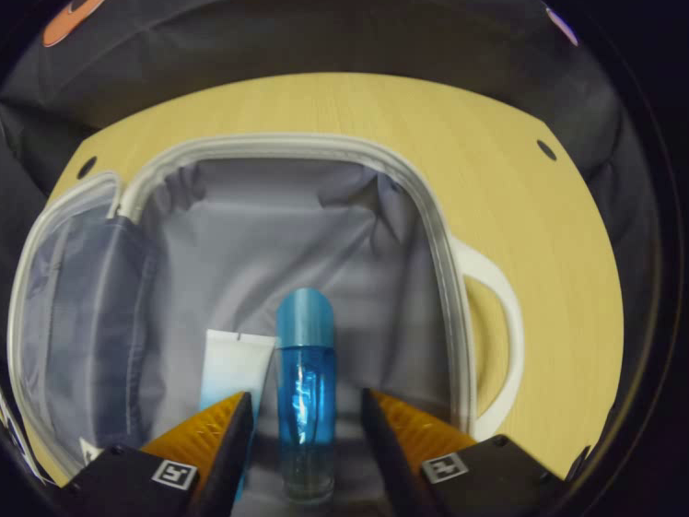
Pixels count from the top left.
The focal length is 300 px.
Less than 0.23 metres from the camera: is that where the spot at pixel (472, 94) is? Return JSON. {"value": false}
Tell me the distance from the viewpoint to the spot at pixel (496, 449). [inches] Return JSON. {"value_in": 2.6}
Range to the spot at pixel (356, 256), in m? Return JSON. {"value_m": 0.227}
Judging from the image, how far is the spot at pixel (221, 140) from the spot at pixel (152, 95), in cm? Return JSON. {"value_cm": 45.7}
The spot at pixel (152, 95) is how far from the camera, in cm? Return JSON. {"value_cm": 42.5}
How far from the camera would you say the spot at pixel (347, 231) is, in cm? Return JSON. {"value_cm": 23.0}
